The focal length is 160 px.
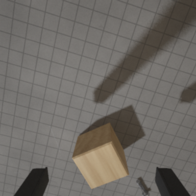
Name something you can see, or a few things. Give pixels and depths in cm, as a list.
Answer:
- bolt (142, 189): 15.3 cm
- block (100, 156): 11.1 cm

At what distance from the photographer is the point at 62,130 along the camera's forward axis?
141 millimetres

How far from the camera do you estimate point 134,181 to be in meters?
0.156

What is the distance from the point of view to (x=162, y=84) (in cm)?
12.7

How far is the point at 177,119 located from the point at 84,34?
106 millimetres

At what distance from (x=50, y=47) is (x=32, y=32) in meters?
0.016

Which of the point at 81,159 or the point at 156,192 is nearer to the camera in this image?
the point at 81,159

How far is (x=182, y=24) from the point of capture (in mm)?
114

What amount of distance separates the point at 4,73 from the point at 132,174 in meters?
0.148

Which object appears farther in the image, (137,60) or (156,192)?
(156,192)

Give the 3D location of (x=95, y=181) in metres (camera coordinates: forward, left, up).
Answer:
(0.117, 0.002, -0.063)

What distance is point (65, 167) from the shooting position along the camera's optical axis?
0.153 m

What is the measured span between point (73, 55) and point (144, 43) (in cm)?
5.6

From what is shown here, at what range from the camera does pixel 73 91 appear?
0.130 metres

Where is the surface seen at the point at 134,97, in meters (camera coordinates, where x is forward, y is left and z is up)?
(0.131, -0.031, 0.000)

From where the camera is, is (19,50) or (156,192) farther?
(156,192)

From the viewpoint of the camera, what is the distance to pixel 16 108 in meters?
0.136

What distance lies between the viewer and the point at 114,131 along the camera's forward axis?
0.461 feet
